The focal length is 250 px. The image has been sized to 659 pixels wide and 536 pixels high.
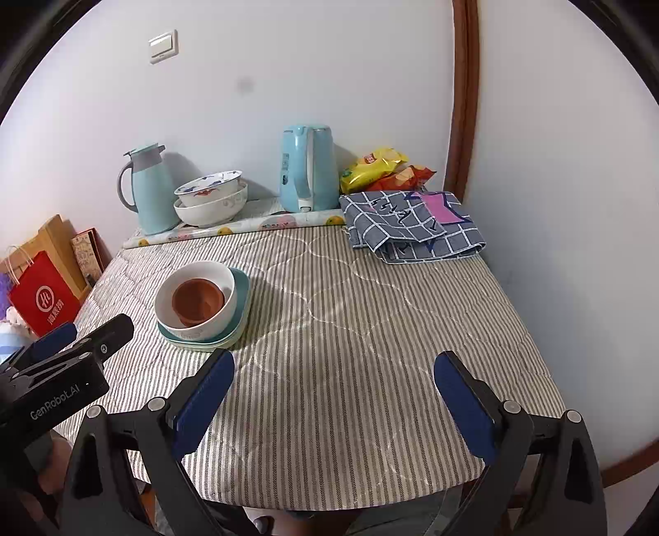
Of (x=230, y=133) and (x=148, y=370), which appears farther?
(x=230, y=133)

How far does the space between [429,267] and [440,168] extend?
0.429 metres

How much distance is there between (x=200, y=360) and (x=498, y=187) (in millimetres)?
716

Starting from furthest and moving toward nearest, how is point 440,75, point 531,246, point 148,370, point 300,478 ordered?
point 440,75, point 531,246, point 148,370, point 300,478

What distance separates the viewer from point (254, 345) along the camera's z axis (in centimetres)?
32.4

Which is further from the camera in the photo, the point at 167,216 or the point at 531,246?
the point at 167,216

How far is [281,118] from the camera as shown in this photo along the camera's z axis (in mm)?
547

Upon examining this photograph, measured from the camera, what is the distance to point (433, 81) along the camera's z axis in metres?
0.495

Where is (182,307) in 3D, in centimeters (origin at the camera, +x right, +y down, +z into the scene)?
(-20.0, 3.5, 29.0)

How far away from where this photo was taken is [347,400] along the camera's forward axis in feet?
0.881

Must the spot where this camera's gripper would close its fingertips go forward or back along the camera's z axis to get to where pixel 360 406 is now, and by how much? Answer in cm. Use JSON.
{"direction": "forward", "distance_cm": 13.3}

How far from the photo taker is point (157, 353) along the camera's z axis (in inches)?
11.94

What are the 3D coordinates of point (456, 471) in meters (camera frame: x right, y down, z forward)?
(0.132, 0.206, 0.194)

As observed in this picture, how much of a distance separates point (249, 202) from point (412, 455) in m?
0.681

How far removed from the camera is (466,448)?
21.1 centimetres

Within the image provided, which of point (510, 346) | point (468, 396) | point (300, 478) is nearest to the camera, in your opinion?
point (468, 396)

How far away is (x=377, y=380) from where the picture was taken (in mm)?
285

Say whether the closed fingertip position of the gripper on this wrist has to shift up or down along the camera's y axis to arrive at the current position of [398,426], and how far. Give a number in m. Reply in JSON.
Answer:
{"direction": "down", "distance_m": 0.124}

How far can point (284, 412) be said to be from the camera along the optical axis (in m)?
0.256

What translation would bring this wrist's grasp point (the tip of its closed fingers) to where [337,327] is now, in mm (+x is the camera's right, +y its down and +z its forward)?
(4, 27, 217)

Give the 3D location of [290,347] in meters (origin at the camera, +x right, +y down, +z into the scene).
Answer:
(-0.057, 0.087, 0.323)

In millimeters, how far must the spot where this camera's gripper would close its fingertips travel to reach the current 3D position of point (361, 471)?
179

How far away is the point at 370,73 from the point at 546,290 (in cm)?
65.7

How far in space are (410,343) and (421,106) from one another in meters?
0.624

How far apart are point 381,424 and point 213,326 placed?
0.741 feet

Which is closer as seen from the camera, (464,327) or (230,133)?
(464,327)

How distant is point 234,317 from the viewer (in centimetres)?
31.2
